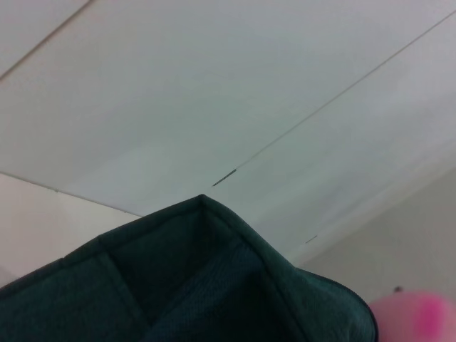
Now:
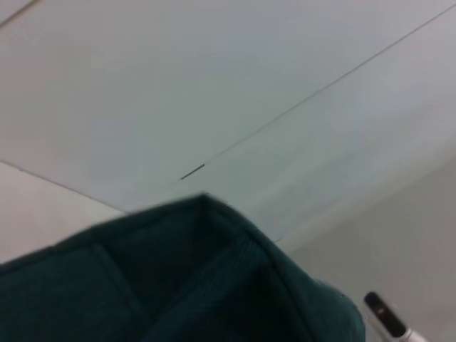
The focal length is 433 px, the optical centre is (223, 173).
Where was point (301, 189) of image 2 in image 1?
[335, 186]
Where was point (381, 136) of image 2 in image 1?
[417, 126]
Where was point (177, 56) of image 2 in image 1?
[201, 69]
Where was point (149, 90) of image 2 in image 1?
[176, 104]
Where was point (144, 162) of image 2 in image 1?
[175, 173]
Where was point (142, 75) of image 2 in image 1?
[167, 90]
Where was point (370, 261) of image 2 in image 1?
[412, 252]
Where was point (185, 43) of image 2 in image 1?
[208, 55]
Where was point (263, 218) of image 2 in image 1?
[298, 217]
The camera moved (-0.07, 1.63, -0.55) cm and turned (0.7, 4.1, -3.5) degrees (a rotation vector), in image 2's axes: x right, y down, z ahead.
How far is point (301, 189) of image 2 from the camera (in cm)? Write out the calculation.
Match in image 1: (335, 186)
Lens distortion: small
Without the rotation = (335, 186) rotated by (-0.7, -4.1, 3.5) degrees = (301, 197)
Parallax in y = 197 - 189 = 8 px, too small to triangulate
Depth ≈ 101.5 cm
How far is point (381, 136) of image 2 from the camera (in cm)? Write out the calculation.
Match in image 1: (417, 126)
Lens distortion: small
Without the rotation = (417, 126) rotated by (-0.7, -4.1, 3.5) degrees = (383, 143)
Parallax in y = 143 - 136 = 7 px, too small to triangulate
Depth ≈ 96.0 cm
